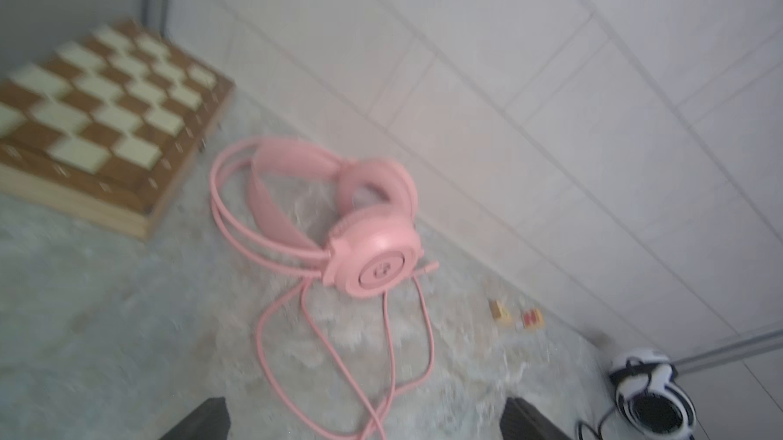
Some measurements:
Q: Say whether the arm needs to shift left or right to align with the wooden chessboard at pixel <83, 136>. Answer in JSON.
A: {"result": "left"}
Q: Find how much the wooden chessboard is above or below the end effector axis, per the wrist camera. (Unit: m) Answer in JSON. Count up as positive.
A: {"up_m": 0.057}
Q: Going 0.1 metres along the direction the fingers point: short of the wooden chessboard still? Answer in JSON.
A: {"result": true}
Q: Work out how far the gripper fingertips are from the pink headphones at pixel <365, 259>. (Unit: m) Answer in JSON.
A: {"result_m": 0.180}
